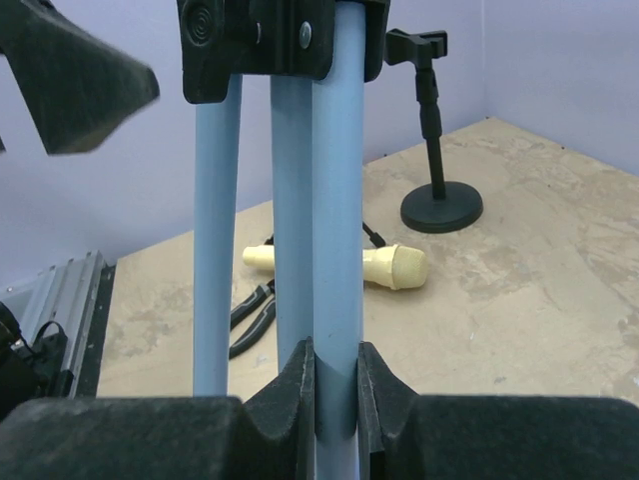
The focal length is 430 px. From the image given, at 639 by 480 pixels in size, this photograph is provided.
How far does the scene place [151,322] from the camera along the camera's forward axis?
0.557 meters

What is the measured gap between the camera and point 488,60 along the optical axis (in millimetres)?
750

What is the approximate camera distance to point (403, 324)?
44.0cm

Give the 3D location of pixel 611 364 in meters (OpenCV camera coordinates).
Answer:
(0.243, 0.103, 0.342)

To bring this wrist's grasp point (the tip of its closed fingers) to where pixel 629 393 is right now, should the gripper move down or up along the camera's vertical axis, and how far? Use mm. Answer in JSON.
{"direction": "down", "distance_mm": 82}

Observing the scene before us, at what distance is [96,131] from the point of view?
0.193 metres

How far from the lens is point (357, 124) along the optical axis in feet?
0.366

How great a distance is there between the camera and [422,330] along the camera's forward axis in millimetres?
427

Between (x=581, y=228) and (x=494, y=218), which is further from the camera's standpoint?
(x=494, y=218)

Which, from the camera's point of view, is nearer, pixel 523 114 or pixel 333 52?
pixel 333 52

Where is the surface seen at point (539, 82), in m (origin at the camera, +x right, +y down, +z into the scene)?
(0.341, -0.243, 0.651)

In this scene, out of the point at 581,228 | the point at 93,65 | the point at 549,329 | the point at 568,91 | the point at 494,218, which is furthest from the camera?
the point at 568,91

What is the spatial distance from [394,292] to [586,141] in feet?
1.243

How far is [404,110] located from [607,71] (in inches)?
12.41

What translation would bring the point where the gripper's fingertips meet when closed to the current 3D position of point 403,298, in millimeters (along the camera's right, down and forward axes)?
(86, 26, 323)

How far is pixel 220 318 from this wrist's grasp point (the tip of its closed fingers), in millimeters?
44

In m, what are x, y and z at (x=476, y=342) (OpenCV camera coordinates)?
(0.148, 0.096, 0.398)

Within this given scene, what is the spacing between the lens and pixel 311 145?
12.8 centimetres

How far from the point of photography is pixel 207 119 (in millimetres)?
129

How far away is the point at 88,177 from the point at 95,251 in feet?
0.424

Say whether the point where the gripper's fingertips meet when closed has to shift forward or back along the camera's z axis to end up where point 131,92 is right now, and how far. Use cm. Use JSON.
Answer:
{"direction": "forward", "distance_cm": 3.2}

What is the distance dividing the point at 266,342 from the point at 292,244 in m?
0.353

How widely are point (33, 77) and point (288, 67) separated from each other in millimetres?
145

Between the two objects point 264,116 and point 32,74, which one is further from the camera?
point 264,116

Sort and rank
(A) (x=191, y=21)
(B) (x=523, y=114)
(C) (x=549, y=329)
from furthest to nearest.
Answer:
1. (B) (x=523, y=114)
2. (C) (x=549, y=329)
3. (A) (x=191, y=21)

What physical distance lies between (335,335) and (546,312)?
0.358 m

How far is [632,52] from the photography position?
1.605ft
